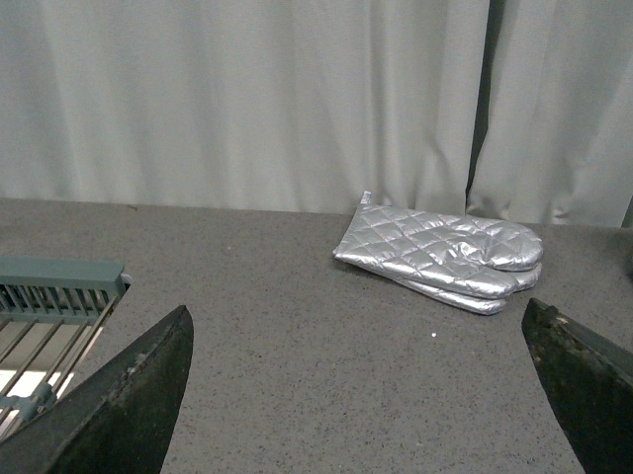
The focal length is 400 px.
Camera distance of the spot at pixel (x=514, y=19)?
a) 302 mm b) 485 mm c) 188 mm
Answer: b
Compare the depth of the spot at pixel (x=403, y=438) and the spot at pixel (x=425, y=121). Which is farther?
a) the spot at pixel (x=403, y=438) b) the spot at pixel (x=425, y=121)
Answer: b
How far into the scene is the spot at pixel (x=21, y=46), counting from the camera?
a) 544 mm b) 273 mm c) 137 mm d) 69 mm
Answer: a
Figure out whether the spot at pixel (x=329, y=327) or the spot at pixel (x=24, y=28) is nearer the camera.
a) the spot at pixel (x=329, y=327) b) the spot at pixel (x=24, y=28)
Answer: a
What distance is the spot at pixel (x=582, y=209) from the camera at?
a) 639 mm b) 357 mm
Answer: a
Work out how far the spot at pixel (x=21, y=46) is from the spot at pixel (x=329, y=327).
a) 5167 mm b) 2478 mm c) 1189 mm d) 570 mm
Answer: d
